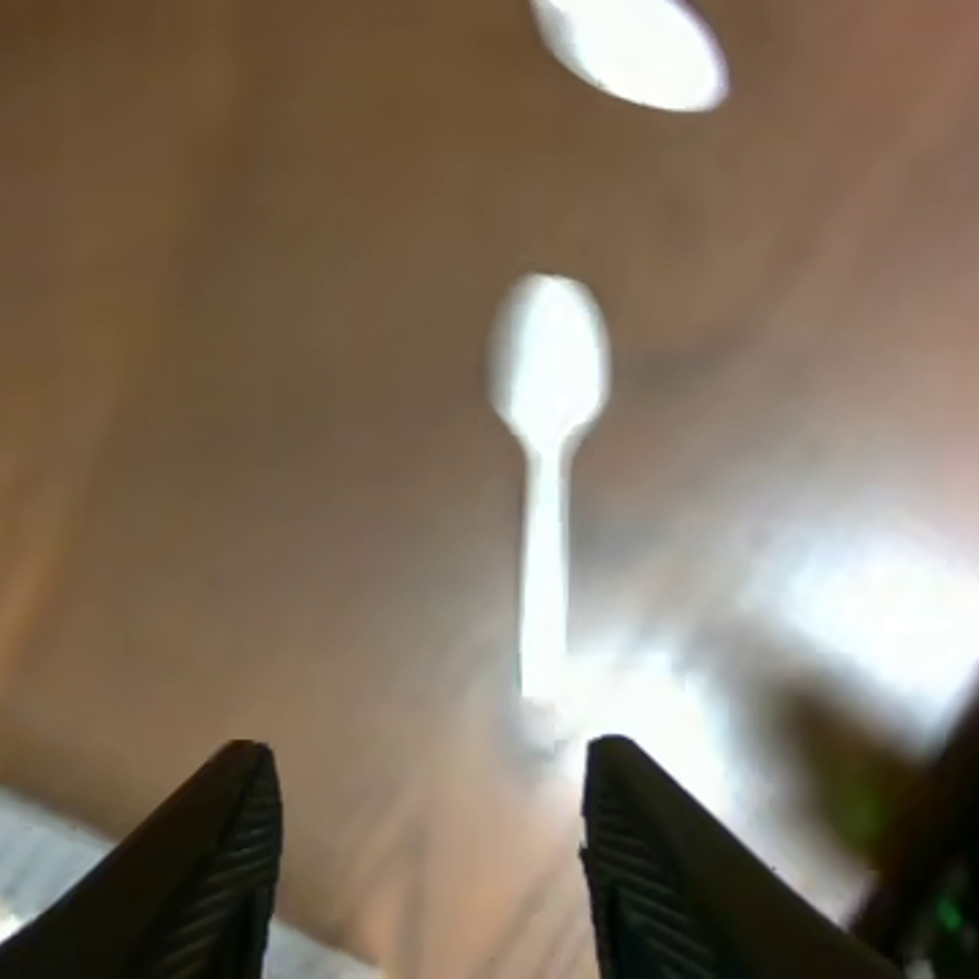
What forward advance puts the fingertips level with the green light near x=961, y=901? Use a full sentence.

Projected onto the approach axis, the distance from the fingertips to the green light near x=961, y=901 comes to 7.2 inches.

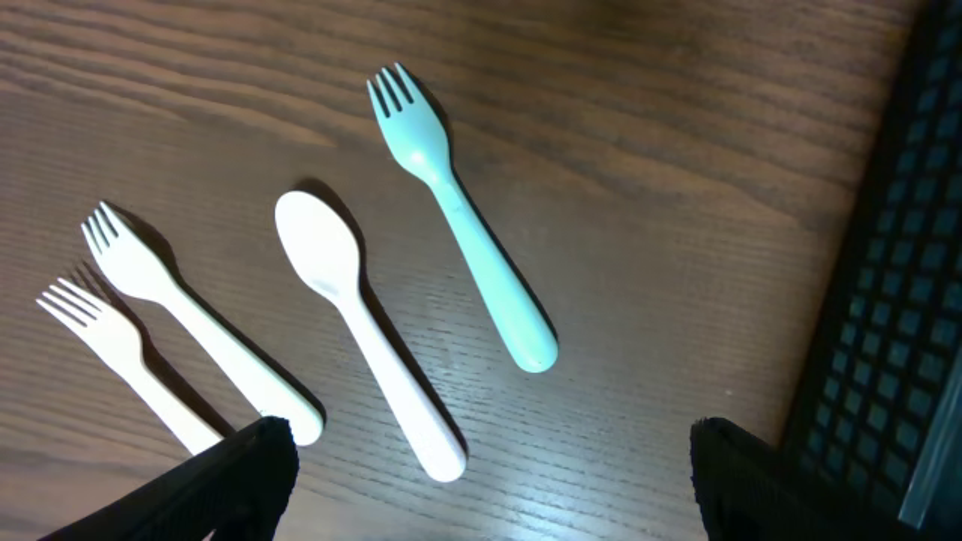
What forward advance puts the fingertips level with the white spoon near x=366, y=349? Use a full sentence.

Projected onto the approach axis, the distance from the fingertips to the white spoon near x=366, y=349 comes to 5.0 inches.

